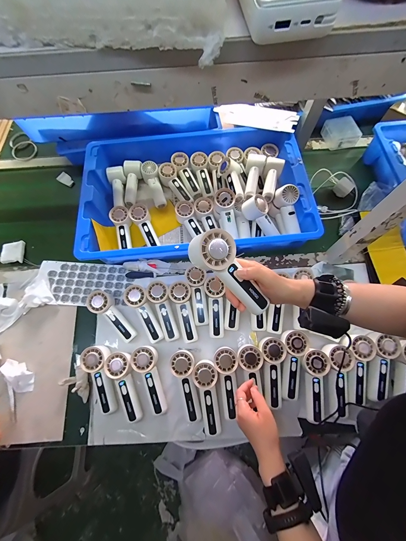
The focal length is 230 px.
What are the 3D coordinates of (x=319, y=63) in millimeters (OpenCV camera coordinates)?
(115, -205, 224)

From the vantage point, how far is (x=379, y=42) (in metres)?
0.214

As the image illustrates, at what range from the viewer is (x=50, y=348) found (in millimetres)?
610

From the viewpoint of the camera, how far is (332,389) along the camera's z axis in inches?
21.08

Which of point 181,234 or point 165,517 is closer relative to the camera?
point 181,234

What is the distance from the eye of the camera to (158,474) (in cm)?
112.3

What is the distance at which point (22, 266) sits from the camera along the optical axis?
0.708m

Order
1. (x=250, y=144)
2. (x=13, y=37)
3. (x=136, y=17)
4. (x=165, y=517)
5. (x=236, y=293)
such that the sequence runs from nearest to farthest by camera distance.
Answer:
(x=136, y=17)
(x=13, y=37)
(x=236, y=293)
(x=250, y=144)
(x=165, y=517)

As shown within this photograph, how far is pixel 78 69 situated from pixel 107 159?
2.009ft

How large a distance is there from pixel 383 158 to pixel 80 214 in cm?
93.8

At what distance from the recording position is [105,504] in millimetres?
1119

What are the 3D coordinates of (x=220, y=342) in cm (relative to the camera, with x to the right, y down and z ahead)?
(4.6, 18.8, 58.8)

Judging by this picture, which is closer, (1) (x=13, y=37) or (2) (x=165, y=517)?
(1) (x=13, y=37)

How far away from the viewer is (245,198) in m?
0.676

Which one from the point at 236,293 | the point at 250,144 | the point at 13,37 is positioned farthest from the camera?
the point at 250,144

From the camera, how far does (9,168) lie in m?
0.887

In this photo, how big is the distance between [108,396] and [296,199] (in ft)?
2.290

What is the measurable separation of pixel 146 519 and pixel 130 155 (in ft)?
5.401

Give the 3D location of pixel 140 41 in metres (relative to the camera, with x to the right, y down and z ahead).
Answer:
(-0.056, -0.204, 0.202)

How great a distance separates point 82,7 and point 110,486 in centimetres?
162.4

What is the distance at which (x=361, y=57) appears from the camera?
22.3 cm

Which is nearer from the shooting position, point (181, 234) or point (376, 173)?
point (181, 234)

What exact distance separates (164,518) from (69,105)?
1610mm
